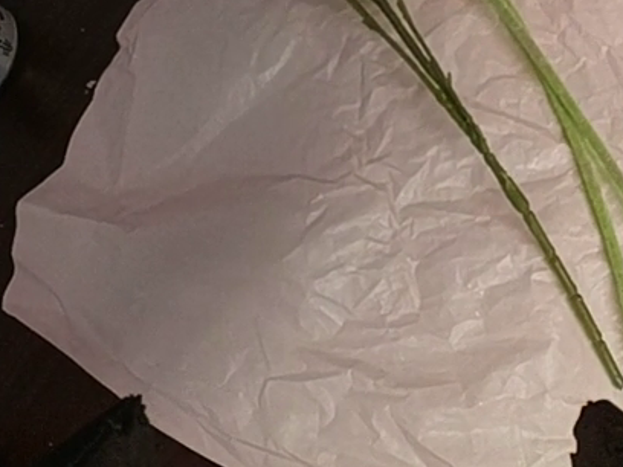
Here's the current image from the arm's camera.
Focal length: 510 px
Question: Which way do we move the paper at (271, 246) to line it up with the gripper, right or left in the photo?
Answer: Right

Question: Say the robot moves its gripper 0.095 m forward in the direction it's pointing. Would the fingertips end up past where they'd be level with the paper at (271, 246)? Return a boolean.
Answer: False

